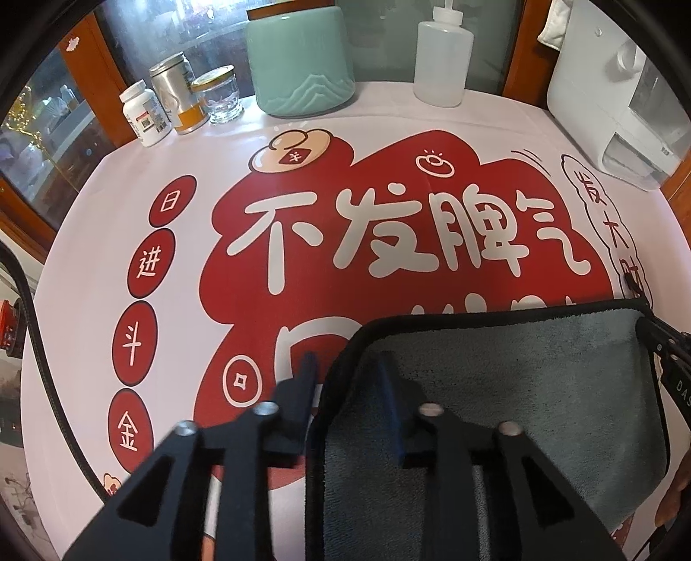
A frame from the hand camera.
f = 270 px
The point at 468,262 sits 16 cm from the camera.
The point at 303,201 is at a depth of 19 cm.
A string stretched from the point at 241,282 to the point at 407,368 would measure 11 cm.
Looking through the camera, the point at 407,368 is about 12 cm away.
